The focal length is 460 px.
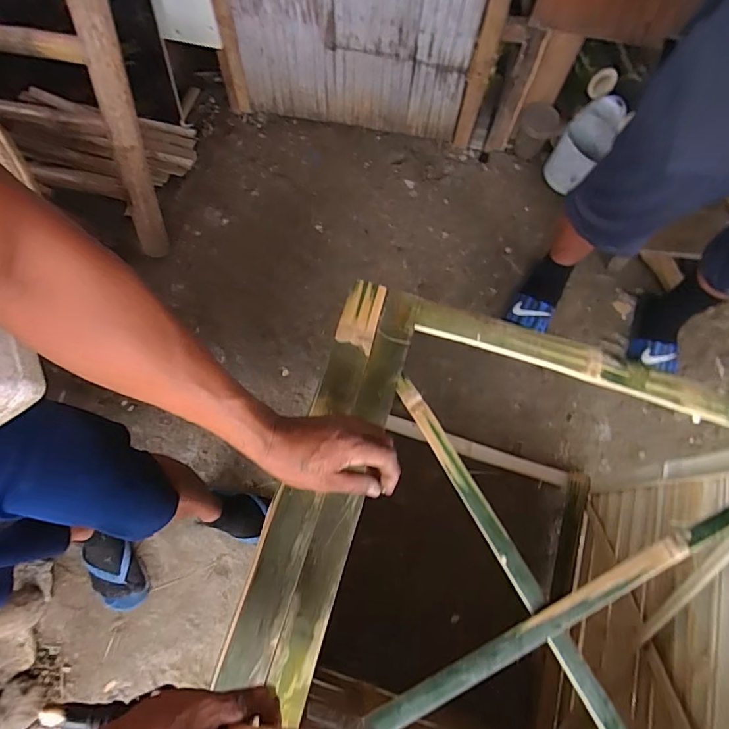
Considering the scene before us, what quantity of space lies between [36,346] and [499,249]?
52.23 inches

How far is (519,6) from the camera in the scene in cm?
121.6

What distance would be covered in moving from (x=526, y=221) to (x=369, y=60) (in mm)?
661

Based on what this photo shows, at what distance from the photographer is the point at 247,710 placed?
35.1cm

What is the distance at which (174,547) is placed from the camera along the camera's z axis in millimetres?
1079

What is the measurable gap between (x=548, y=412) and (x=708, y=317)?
2.081 ft

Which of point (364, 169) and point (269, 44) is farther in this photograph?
point (364, 169)

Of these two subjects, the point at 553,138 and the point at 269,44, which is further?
the point at 553,138

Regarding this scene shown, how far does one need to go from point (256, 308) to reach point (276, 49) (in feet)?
2.41

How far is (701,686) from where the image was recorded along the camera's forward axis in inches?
27.13

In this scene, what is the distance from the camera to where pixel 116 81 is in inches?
40.80

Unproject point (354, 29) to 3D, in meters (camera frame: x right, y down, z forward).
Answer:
(-0.026, -0.899, 1.244)

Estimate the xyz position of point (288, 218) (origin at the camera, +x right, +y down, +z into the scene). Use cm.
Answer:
(-23.7, -45.5, 144.5)

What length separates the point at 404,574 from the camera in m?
1.10

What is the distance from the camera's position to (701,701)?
676 millimetres

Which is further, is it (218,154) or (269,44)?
(218,154)

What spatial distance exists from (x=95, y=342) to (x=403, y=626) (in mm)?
1022

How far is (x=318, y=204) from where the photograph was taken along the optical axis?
1471 millimetres

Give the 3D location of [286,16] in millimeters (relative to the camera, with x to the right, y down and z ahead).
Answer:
(-207, -923, 1230)

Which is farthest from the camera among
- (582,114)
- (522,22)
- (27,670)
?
(582,114)

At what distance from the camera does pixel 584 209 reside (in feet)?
3.30

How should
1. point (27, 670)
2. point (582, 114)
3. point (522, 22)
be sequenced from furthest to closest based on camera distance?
point (582, 114) → point (522, 22) → point (27, 670)

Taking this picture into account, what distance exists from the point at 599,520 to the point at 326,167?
1276 mm
